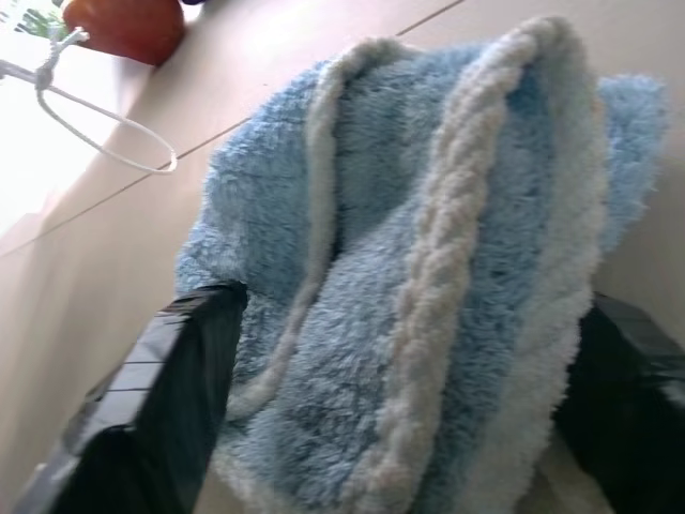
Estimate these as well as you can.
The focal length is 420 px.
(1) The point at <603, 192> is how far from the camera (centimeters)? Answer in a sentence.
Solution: From the lens, the point at <603, 192> is about 6.1 cm away.
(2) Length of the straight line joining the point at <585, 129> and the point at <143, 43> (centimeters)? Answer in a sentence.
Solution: The straight-line distance between the point at <585, 129> and the point at <143, 43> is 37.1 cm.
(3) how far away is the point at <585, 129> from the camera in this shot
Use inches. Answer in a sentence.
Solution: The point at <585, 129> lies at roughly 2.4 in from the camera.
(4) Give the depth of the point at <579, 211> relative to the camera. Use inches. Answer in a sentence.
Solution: The distance from the camera to the point at <579, 211> is 2.4 in.
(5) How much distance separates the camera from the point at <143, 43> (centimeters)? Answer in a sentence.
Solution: Relative to the camera, the point at <143, 43> sits at a depth of 33.8 cm.
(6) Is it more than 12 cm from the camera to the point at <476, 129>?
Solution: nope
